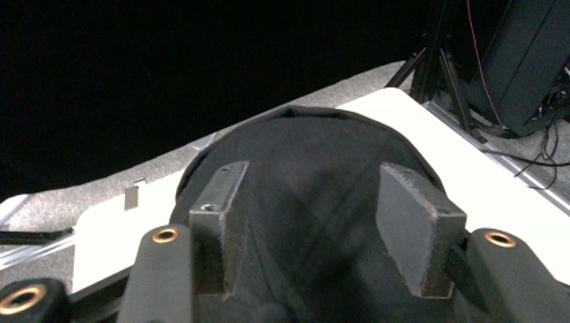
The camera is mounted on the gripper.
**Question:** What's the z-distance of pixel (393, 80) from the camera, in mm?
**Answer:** approximately 1322 mm

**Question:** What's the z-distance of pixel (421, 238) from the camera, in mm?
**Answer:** approximately 75 mm

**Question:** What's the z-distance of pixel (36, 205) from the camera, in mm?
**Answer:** approximately 1405 mm

